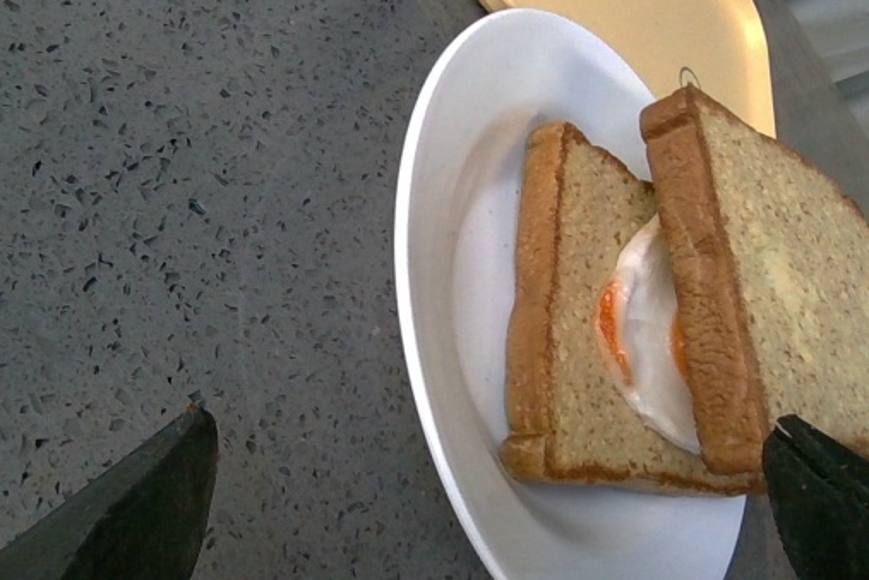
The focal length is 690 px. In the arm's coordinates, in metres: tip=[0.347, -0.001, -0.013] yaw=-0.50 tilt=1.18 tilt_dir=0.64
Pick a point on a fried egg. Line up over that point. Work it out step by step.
Fried egg: pixel (648, 333)
Where the gripper would land: (234, 488)
Gap right in the picture ≈ 0.109 m
Gap up in the picture ≈ 0.059 m
Picture right, in the arm's axes = (cos(yaw), sin(yaw)) = (cos(-0.50), sin(-0.50)) = (0.878, -0.479)
Picture up, in the arm's axes = (-sin(yaw), cos(yaw)) = (0.479, 0.878)
Move = gap right * picture right + gap up * picture up = 0.109 * (0.878, -0.479) + 0.059 * (0.479, 0.878) = (0.124, 0.000) m
Target = tip + move = (0.347, -0.001) + (0.124, 0.000) = (0.471, -0.001) m
Length of the move = sqrt(0.124^2 + 0.000^2) = 0.124 m
Lined up already (within 0.02 m)? 0.124 >= 0.02, so no
